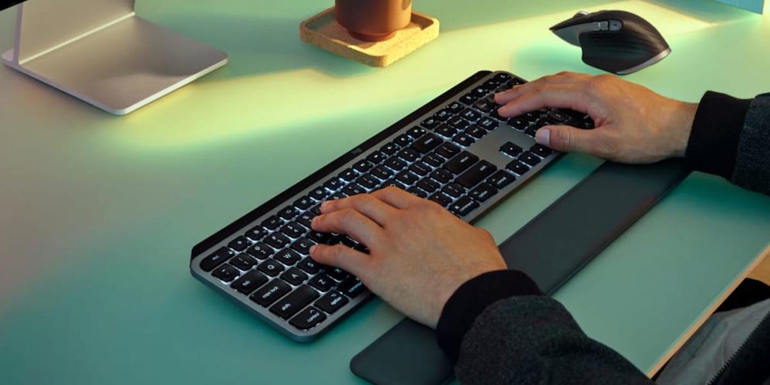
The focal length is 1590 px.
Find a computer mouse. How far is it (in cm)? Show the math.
Position in the image: (613, 40)
Edges: (550, 27), (669, 52)
Span in pixels = sqrt((669 - 550)**2 + (52 - 27)**2) = 122 px
Physical span ~ 11.8 cm
Depth = focal length * physical span / span in pixels = 1590 * 11.8 / 122 = 153.8 cm
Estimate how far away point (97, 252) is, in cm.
129.3
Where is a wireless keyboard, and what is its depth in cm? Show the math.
Position in the image: (396, 157)
Edges: (221, 292), (572, 111)
Span in pixels = sqrt((572 - 221)**2 + (292 - 111)**2) = 395 px
Physical span ~ 33.3 cm
Depth = focal length * physical span / span in pixels = 1590 * 33.3 / 395 = 134.0 cm
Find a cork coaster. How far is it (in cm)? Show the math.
Position in the image: (362, 49)
Edges: (299, 37), (434, 38)
Span in pixels = sqrt((434 - 299)**2 + (38 - 37)**2) = 135 px
Physical span ~ 13.2 cm
Depth = focal length * physical span / span in pixels = 1590 * 13.2 / 135 = 155.5 cm
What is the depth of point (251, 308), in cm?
121.9
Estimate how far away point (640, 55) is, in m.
1.546
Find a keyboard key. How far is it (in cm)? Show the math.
Position in the image: (294, 301)
Edges: (274, 312), (315, 290)
Span in pixels = sqrt((315 - 274)**2 + (312 - 290)**2) = 47 px
Physical span ~ 3.6 cm
Depth = focal length * physical span / span in pixels = 1590 * 3.6 / 47 = 121.8 cm
